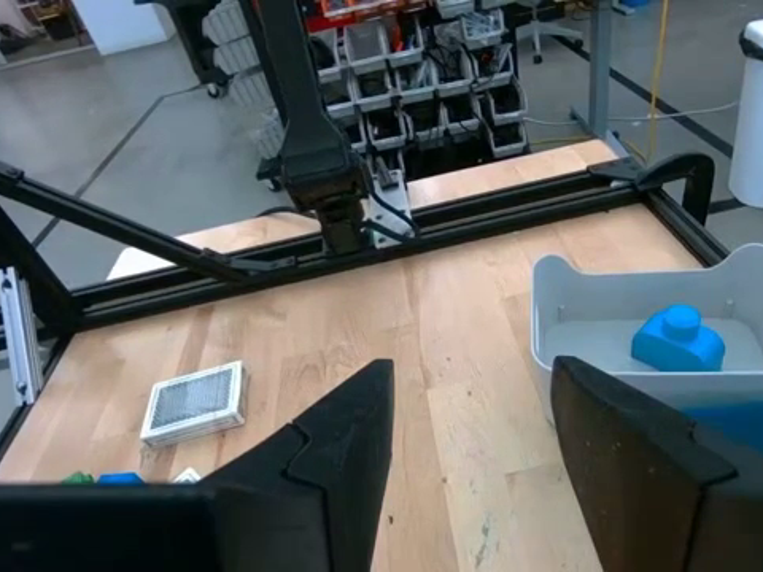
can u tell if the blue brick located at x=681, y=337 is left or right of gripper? right
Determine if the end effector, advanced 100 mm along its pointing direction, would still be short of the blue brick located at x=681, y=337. yes
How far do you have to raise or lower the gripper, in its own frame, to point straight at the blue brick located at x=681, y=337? down: 121 mm
